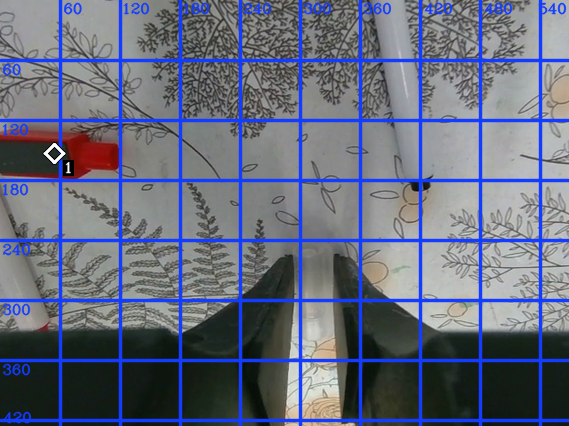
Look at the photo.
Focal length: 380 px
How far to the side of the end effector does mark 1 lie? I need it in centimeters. left 8.0 centimetres
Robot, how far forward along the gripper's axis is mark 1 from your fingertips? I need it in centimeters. around 0.9 centimetres
